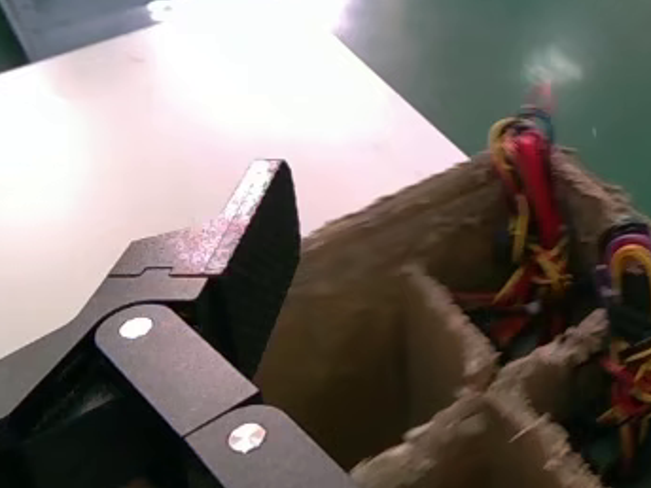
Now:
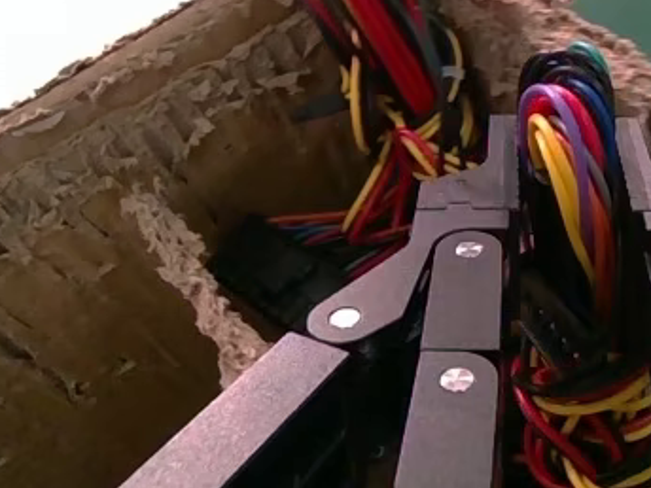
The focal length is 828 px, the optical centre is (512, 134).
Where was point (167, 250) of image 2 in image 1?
[433, 292]
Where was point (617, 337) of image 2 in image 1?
[649, 339]
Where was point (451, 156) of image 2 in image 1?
[558, 267]
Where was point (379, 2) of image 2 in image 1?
[544, 190]
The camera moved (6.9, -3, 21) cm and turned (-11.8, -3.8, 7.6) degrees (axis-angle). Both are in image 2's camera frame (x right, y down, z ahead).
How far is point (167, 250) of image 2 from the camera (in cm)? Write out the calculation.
Same point in image 1: (433, 292)
Lens distortion: small
Without the rotation = (433, 292) rotated by (11.8, 3.8, -7.6) degrees = (499, 125)
Shift in x = 499 − 167 = 332 px
Pixels from centre = 499 − 512 = -13 px
Depth = (focal length × move right − pixels from centre × move ahead) ÷ shift = (828 × 6.9 − (-13) × 21) ÷ 332 = (5713.2 − (-273)) ÷ 332 = 5986.2 ÷ 332 = 18.0 cm
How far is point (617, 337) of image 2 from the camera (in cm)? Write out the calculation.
Same point in image 1: (649, 339)
Lens distortion: small
Without the rotation = (649, 339) rotated by (11.8, 3.8, -7.6) degrees = (716, 143)
Shift in y = 143 − 337 = -194 px
Pixels from centre = 143 − 134 = 9 px
Depth = (focal length × move down − pixels from centre × move ahead) ÷ shift = (828 × (-3) − 9 × 21) ÷ (-194) = (-2484 − 189) ÷ (-194) = -2673 ÷ (-194) = 13.8 cm
